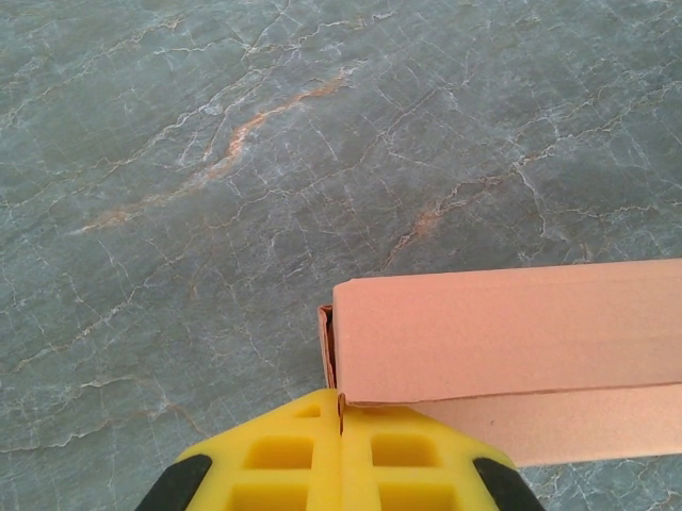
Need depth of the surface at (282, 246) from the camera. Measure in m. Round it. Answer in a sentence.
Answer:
The surface at (282, 246) is at a depth of 0.22 m.
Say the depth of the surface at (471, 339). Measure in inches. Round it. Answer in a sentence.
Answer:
The depth of the surface at (471, 339) is 4 in.
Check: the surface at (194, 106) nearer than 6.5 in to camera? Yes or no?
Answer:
No.
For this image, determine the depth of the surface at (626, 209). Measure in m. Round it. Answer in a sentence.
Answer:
The surface at (626, 209) lies at roughly 0.22 m from the camera.
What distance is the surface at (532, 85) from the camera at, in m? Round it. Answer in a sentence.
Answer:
The range from the camera to the surface at (532, 85) is 0.25 m.
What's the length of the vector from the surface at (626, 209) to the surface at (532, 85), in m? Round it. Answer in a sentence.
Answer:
The segment joining the surface at (626, 209) and the surface at (532, 85) has a length of 0.09 m.
